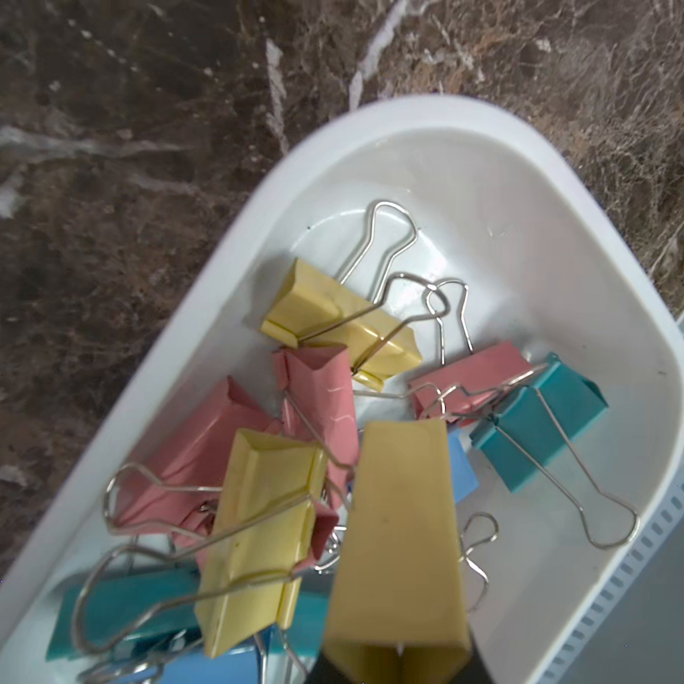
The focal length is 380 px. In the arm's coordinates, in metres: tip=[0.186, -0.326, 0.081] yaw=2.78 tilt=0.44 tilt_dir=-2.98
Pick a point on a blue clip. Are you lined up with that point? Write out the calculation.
Blue clip: pixel (572, 395)
Spot straight below the gripper: (354, 469)
Gap right in the picture ~ 0.083 m
Gap up in the picture ~ 0.018 m
Picture right, in the arm's axes = (cos(yaw), sin(yaw)) = (cos(2.78), sin(2.78)) = (-0.935, 0.354)
Picture up, in the arm's axes = (-sin(yaw), cos(yaw)) = (-0.354, -0.935)
Move = gap right * picture right + gap up * picture up = 0.083 * (-0.935, 0.354) + 0.018 * (-0.354, -0.935) = (-0.084, 0.013) m
Target = tip + move = (0.186, -0.326) + (-0.084, 0.013) = (0.102, -0.313) m
Length of the move = sqrt((-0.084)**2 + 0.013**2) = 0.085 m
Lined up (within 0.02 m)? 0.085 >= 0.02, so no
